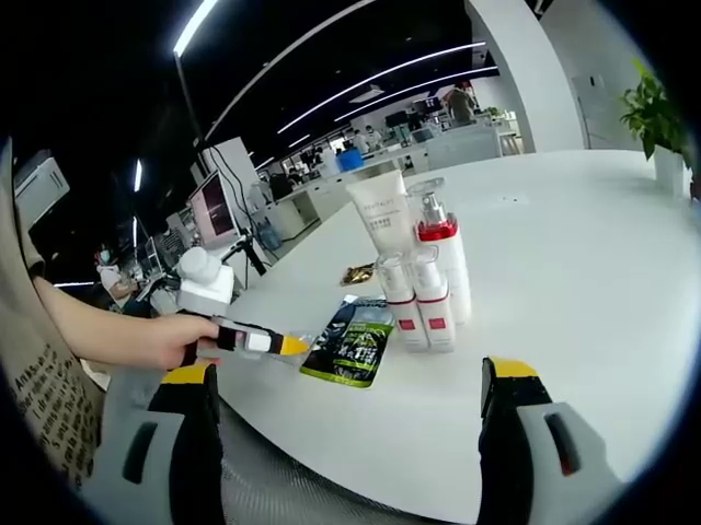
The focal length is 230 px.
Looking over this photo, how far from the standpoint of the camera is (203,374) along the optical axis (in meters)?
0.081

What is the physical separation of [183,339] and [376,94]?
585.0cm

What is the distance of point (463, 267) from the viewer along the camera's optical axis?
0.217 meters

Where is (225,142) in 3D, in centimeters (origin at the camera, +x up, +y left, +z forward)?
(228.2, 237.9, 353.8)

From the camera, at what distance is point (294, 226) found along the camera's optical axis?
365.0 cm

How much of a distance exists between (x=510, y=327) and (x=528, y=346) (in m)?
0.034

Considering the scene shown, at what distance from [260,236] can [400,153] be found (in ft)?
8.258

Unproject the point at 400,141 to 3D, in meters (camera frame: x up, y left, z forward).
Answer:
(2.662, -1.136, 4.543)

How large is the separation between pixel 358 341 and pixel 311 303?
6.62 inches

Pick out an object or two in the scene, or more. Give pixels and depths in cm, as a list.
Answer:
- white tube (382, 214): 22.5 cm
- pump bottle (445, 263): 20.8 cm

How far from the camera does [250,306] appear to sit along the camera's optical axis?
0.536 m

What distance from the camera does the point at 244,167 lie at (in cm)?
369.2

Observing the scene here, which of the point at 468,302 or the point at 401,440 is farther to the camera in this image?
the point at 468,302

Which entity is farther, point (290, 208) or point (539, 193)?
point (290, 208)

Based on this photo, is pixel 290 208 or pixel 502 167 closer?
pixel 502 167

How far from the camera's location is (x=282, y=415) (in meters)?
0.229

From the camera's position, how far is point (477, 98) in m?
3.539

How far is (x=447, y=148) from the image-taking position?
105.0cm
